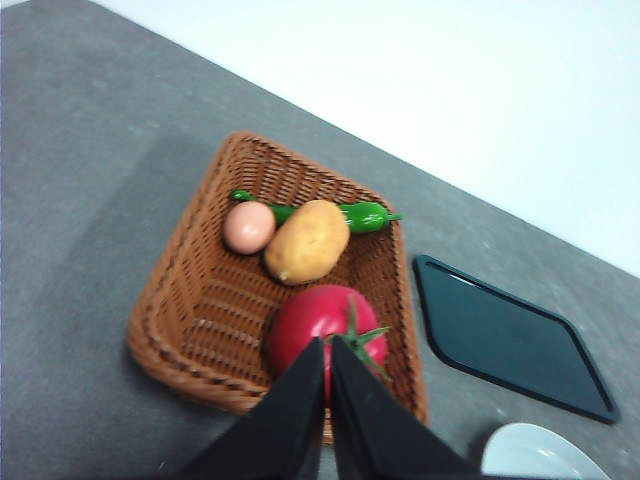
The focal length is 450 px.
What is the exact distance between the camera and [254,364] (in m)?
0.33

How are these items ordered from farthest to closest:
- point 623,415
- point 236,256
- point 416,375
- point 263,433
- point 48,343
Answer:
point 623,415
point 236,256
point 416,375
point 48,343
point 263,433

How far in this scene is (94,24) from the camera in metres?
0.61

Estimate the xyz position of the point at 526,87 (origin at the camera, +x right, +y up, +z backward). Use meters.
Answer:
(0.319, 0.246, -0.732)

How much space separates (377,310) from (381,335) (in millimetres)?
78

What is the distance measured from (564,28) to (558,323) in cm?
43.5

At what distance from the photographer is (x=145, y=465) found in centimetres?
25.8

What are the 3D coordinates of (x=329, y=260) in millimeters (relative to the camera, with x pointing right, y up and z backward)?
(2, -17, -380)

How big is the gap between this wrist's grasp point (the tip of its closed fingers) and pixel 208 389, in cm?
14.2

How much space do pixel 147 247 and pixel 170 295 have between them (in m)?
0.10

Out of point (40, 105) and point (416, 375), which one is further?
point (40, 105)

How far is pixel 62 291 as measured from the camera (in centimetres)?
30.7

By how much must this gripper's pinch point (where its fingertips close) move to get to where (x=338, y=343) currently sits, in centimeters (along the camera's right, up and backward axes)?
(0.2, 0.3, 0.6)

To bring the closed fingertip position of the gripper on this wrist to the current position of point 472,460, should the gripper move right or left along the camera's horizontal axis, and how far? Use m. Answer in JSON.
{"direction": "right", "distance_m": 0.120}

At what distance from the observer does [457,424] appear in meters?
0.40

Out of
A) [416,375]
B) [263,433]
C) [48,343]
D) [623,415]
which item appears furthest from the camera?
[623,415]

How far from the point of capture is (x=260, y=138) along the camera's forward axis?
459 mm

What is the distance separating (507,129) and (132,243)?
64.8cm

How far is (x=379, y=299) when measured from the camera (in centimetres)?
40.3

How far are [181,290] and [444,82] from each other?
582mm

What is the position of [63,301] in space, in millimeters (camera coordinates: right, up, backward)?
(-175, -41, -303)

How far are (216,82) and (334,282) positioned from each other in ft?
1.27

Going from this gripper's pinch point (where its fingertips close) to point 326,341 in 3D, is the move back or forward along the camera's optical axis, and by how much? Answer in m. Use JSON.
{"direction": "forward", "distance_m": 0.160}

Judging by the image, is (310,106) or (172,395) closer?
(172,395)

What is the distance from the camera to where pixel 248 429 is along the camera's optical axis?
7.9 cm

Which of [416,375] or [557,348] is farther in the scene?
[557,348]

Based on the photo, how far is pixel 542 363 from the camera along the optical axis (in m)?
0.54
